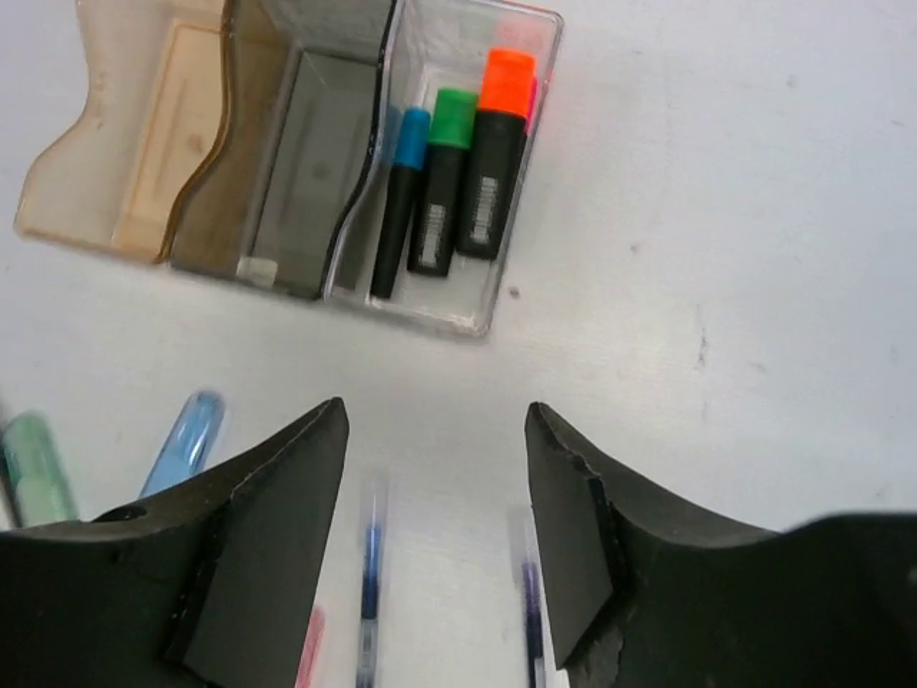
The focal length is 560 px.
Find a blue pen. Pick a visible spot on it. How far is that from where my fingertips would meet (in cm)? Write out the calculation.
Where the fingertips would meet: at (435, 415), depth ≈ 14.9 cm
Blue pen: at (182, 457), depth ≈ 32.2 cm
Forward = object depth − fingertip depth = 32.2 − 14.9 = 17.3 cm
Right of the fingertips ≈ -15.3 cm
Down from the fingertips ≈ 4.4 cm
Distance = √(forward² + right² + down²) = √(17.3² + (-15.3)² + 4.4²) = 23.5 cm
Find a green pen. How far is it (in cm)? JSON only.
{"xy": [39, 486], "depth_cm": 32.8}
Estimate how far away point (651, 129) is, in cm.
32.4
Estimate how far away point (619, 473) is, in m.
0.10
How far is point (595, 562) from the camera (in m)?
0.08
